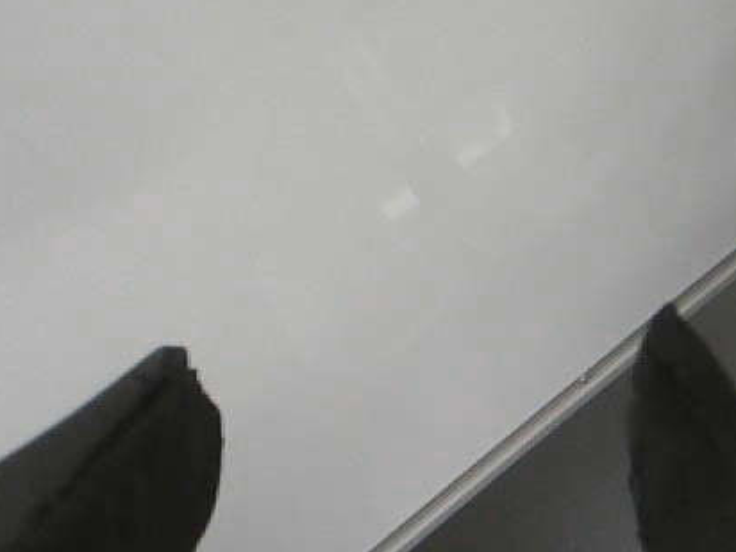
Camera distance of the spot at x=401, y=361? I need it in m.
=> Looks like 0.39 m.
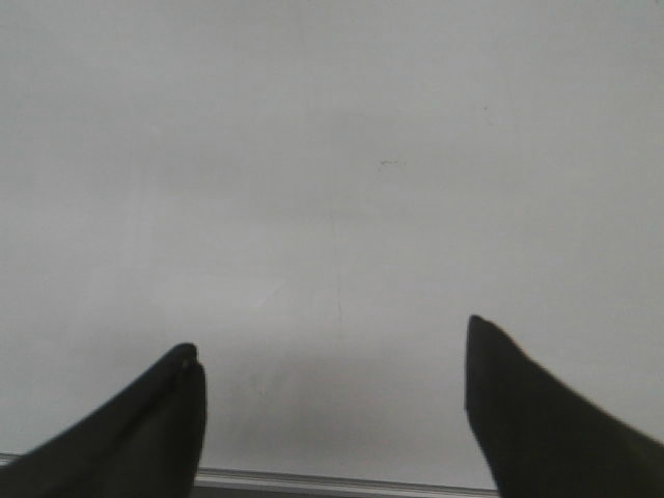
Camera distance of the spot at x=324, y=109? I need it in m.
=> Looks like 0.26 m.
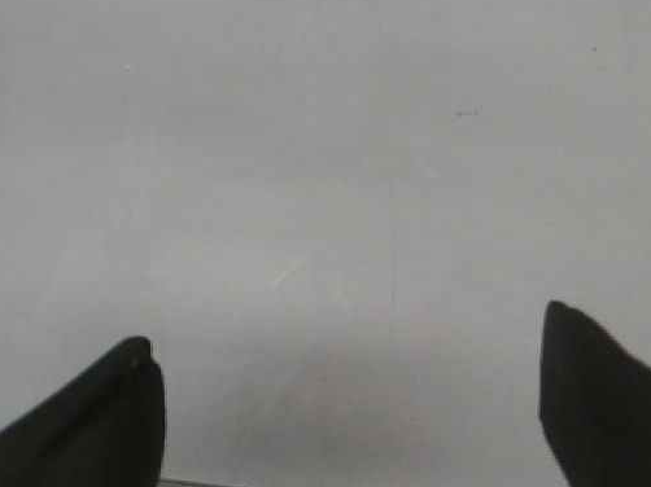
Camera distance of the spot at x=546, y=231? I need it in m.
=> Looks like 0.29 m.
